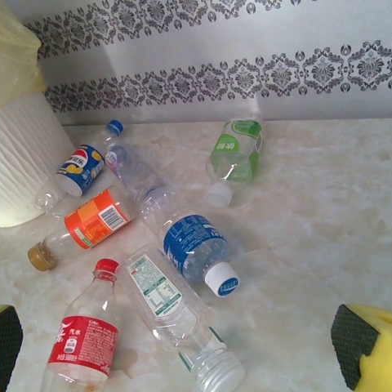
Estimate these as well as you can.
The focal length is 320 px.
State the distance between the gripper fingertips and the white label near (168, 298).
About 0.223 metres.

